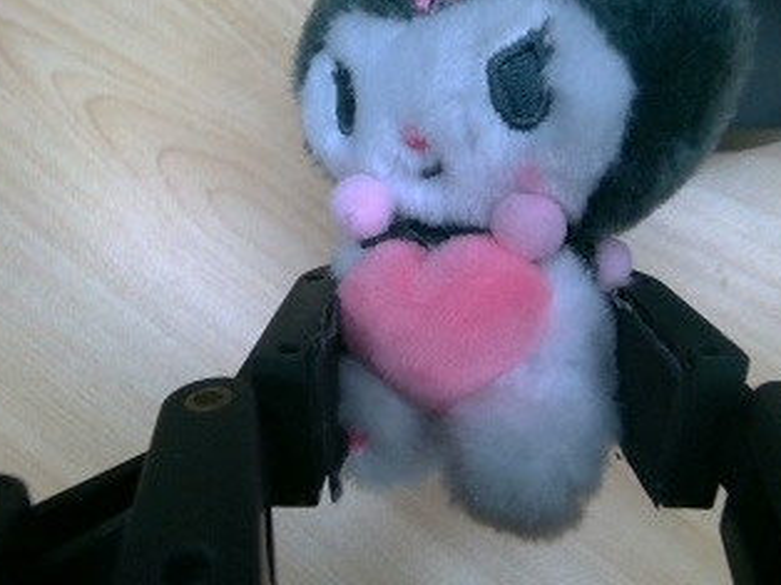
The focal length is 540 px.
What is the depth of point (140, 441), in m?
0.179
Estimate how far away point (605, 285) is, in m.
0.085
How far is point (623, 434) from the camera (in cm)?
8.5
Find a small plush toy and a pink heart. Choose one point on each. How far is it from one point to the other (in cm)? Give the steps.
Small plush toy: pixel (516, 108), depth ≈ 6.9 cm
Pink heart: pixel (446, 304), depth ≈ 7.3 cm
Gap across the image ≈ 2.7 cm
Depth gap = 7.3 − 6.9 = 0.4 cm
Straight-line distance = √(gap across the image² + depth gap²) = √(2.7² + 0.4²) = 2.7 cm
